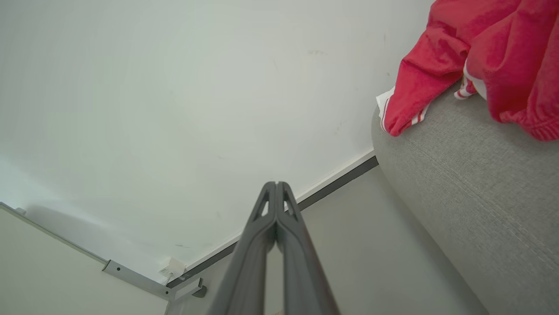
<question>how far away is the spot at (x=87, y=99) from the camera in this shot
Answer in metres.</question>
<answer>0.598 m</answer>
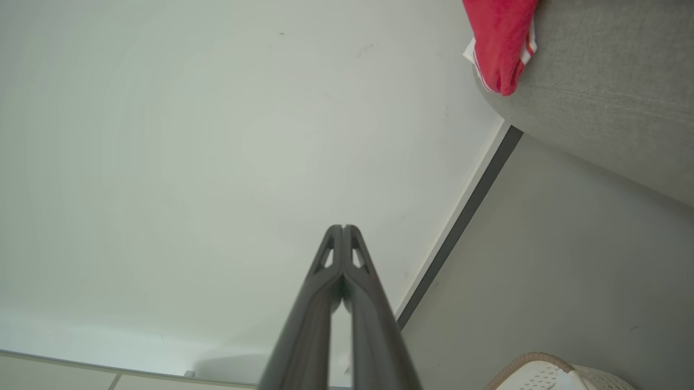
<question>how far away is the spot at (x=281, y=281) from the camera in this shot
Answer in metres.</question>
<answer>0.837 m</answer>
